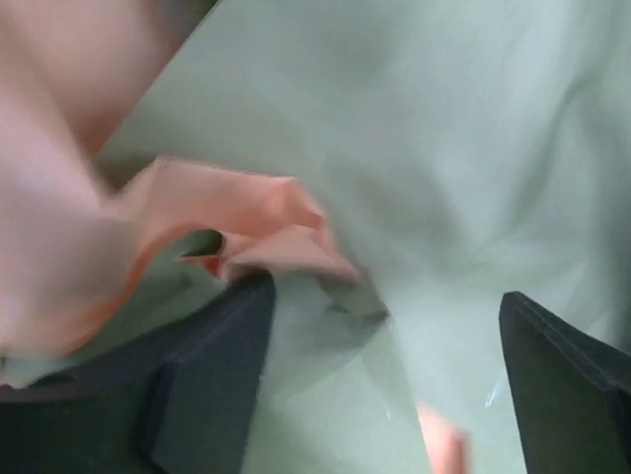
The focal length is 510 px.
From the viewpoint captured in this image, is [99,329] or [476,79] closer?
[99,329]

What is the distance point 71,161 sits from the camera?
13.8 cm

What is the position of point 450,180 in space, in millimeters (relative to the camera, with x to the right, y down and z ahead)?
(51, -21, 186)

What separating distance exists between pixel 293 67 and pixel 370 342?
10.3cm

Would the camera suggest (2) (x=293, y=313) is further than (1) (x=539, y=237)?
No

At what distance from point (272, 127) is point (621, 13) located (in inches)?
5.98

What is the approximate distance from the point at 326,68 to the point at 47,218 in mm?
89

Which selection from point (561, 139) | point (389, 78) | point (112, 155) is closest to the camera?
point (112, 155)

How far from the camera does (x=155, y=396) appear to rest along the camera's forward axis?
84 mm

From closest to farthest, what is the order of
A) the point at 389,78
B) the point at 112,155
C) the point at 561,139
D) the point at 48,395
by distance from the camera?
the point at 48,395 < the point at 112,155 < the point at 389,78 < the point at 561,139

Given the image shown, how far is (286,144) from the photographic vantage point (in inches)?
6.41

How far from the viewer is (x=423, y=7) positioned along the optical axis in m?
0.169

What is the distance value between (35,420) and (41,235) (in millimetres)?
94

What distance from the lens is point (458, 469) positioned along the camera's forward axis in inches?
8.82

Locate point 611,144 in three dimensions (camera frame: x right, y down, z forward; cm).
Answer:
(12.8, -4.0, 20.3)

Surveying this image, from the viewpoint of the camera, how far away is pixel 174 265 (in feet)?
0.504

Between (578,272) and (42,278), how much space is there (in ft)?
0.660

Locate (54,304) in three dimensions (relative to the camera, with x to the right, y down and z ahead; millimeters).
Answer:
(-69, 18, 147)

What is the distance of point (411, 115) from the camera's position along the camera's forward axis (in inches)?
6.95

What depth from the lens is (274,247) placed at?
15.3 cm

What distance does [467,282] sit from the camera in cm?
20.0

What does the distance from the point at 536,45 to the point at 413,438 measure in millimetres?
167

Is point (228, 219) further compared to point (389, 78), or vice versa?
point (389, 78)
